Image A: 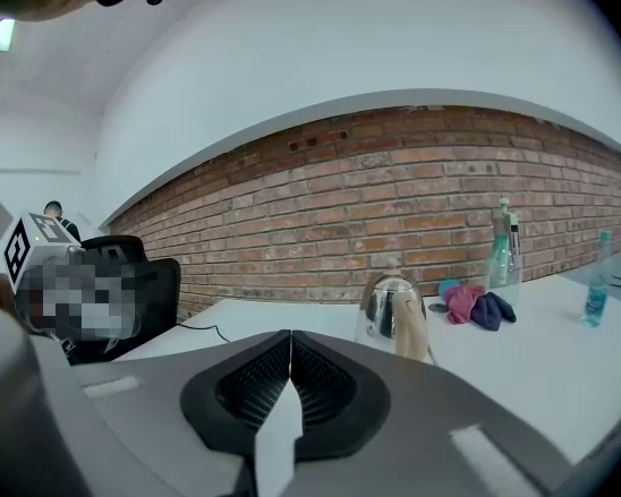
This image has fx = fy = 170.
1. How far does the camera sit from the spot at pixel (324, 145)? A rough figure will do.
60 centimeters
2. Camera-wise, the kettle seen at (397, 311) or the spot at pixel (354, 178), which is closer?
the kettle seen at (397, 311)
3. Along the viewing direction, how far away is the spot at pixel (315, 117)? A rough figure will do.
52 centimeters
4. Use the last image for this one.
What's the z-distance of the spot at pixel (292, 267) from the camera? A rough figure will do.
69 centimeters
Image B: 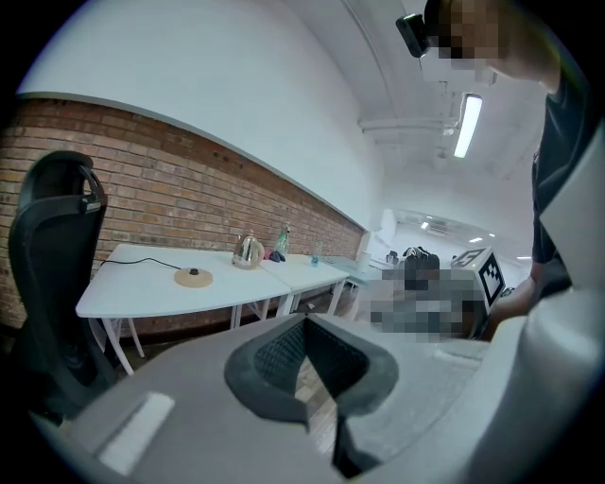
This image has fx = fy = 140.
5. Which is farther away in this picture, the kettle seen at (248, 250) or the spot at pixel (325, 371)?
the kettle seen at (248, 250)
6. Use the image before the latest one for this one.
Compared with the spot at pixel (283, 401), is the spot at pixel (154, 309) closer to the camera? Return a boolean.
false
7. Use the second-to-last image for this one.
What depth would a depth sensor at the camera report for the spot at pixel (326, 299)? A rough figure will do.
67 centimeters
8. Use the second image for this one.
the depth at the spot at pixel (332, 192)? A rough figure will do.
165 centimeters
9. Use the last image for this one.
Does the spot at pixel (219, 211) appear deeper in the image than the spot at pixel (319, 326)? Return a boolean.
true
